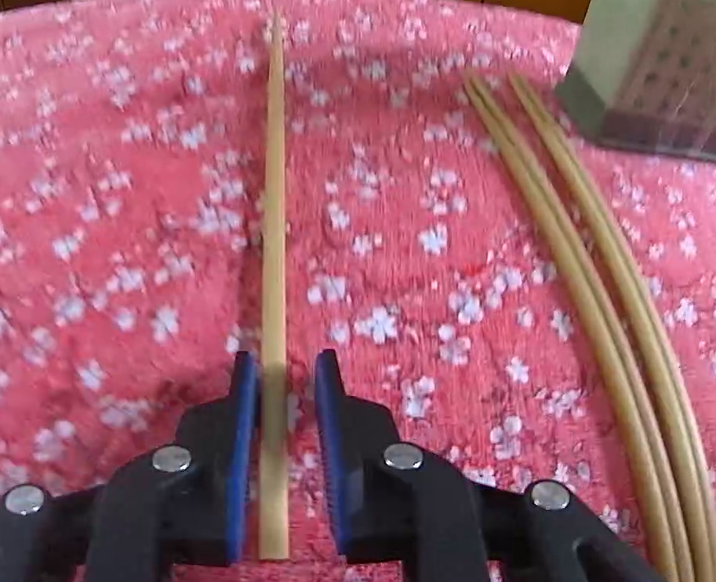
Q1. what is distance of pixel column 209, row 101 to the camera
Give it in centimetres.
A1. Its depth is about 19.4 cm.

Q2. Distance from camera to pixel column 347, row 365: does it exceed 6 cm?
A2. yes

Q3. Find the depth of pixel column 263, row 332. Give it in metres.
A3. Around 0.134 m.

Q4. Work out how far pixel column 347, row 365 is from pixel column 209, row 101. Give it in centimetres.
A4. Straight line: 13.5 cm.

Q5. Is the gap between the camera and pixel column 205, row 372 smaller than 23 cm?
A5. yes

